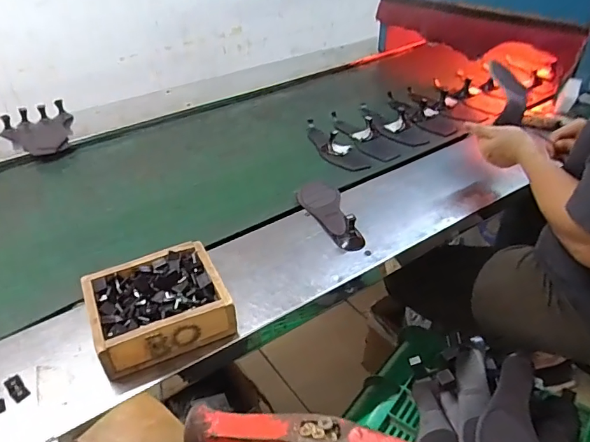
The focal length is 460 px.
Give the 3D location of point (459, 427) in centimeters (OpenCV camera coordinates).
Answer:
(24.2, 30.5, 68.3)

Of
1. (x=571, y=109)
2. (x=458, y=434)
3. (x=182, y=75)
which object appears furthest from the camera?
(x=182, y=75)

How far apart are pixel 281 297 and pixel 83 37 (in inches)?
68.45

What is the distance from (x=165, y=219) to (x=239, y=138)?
0.356 m

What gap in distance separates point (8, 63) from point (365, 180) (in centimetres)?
160.7

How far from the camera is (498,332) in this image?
887mm

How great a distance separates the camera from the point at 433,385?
2.461ft

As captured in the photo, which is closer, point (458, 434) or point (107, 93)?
point (458, 434)

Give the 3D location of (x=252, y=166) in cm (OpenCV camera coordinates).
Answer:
(-9.8, -12.1, 103.0)

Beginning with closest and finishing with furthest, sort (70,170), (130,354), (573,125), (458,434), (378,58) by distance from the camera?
(130,354), (458,434), (573,125), (70,170), (378,58)

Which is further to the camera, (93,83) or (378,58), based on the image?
(93,83)

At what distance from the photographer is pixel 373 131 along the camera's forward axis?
114.6 centimetres

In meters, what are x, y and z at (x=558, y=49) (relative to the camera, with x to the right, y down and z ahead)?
(0.709, -0.464, 1.309)

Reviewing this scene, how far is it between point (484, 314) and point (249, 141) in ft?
2.114

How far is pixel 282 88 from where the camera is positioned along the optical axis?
1469mm

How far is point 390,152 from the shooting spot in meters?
1.068

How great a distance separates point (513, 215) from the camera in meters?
1.239

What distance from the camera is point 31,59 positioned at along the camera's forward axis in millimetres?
1818

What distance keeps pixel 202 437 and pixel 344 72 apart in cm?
143.0

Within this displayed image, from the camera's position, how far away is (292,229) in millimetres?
821

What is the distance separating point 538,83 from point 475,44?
22.9cm

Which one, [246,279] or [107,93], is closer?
[246,279]

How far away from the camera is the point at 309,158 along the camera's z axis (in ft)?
3.496
